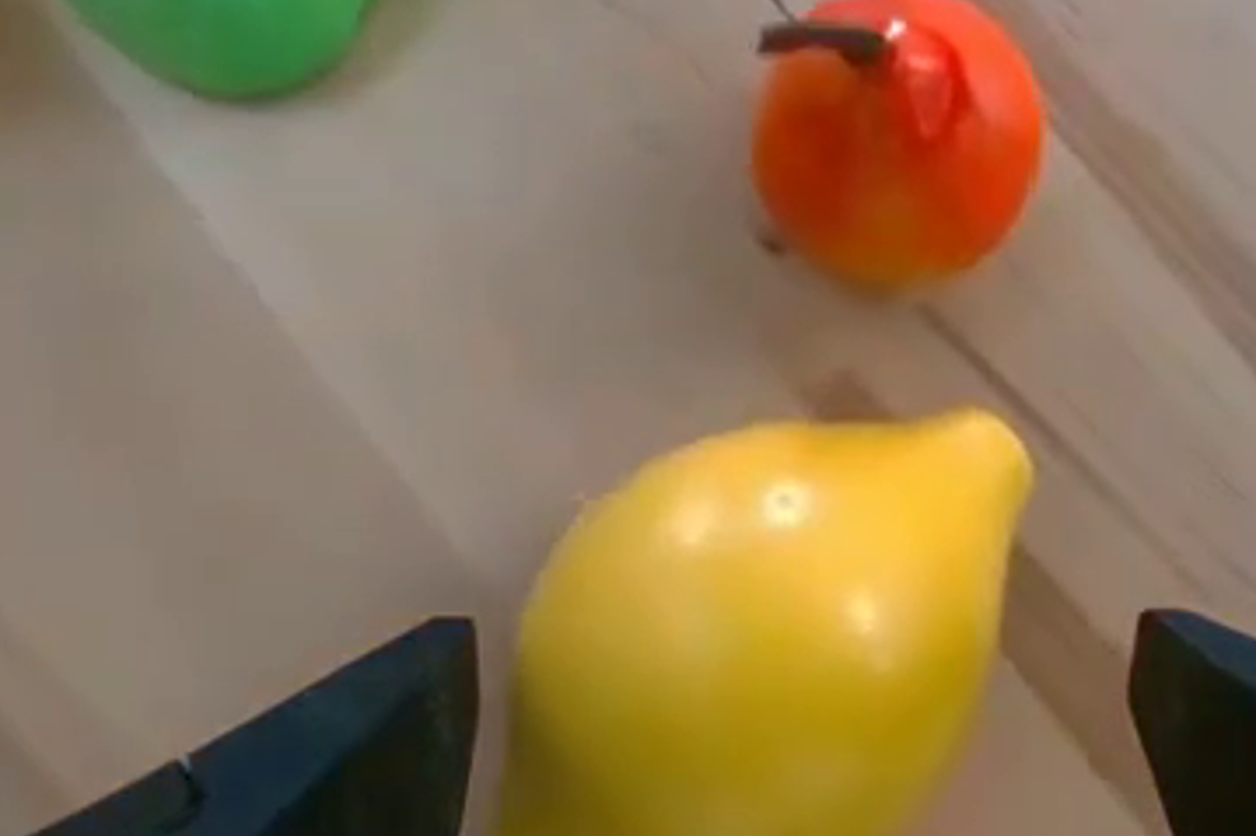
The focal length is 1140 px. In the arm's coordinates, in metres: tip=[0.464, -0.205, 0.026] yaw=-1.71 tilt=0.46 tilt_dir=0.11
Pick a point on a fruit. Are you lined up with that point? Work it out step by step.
Fruit: pixel (760, 610)
Going straight down, the gripper lands at: (826, 652)
Offset right in the picture ≈ -0.005 m
Offset up in the picture ≈ 0.005 m
Picture right, in the arm's axes = (cos(yaw), sin(yaw)) = (cos(-1.71), sin(-1.71)) = (-0.139, -0.990)
Picture up, in the arm's axes = (-sin(yaw), cos(yaw)) = (0.990, -0.139)
Move = offset right · picture right + offset up · picture up = -0.005 · (-0.139, -0.990) + 0.005 · (0.990, -0.139) = (0.006, 0.004) m
New position = tip + move = (0.464, -0.205) + (0.006, 0.004) = (0.470, -0.201) m
Distance to move = √(0.006² + 0.004²) = 0.007 m
Lined up (within 0.02 m)? 0.007 < 0.02, so yes
